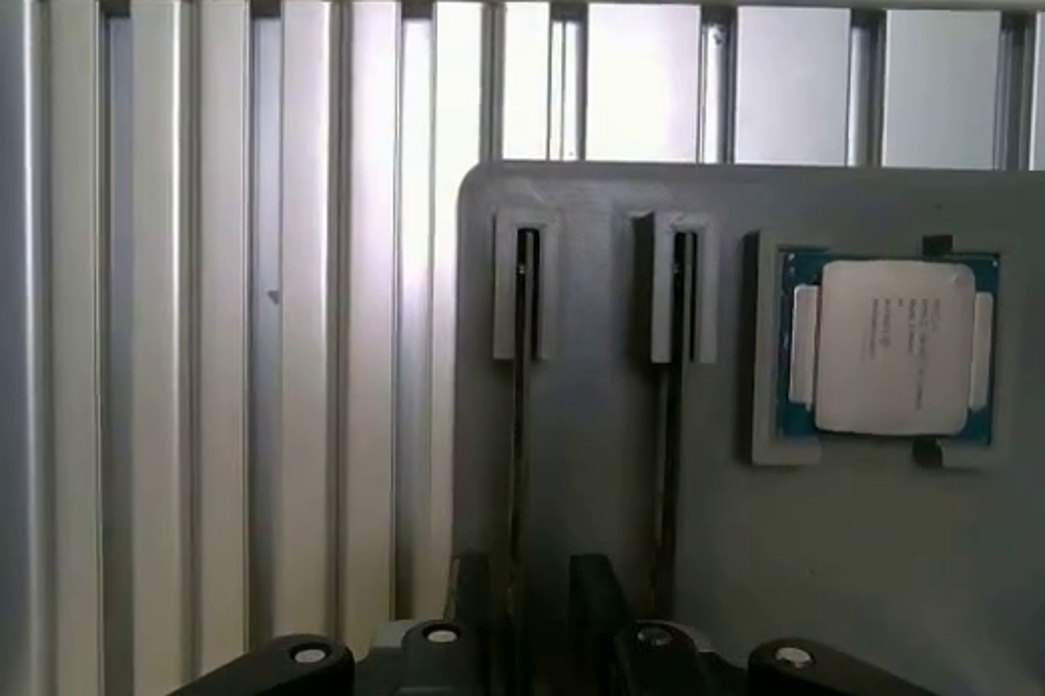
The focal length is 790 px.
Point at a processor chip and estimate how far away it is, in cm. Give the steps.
Pixel: (895, 321)
Opposite edges: (891, 433), (898, 258)
Span in pixels = √((898 − 891)² + (433 − 258)²) = 175 px
True span ≈ 4.2 cm
Depth = focal length × true span / span in pixels = 790 × 4.2 / 175 = 19.0 cm
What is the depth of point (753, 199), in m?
0.201
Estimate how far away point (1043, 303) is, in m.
0.201
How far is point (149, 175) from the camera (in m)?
0.209
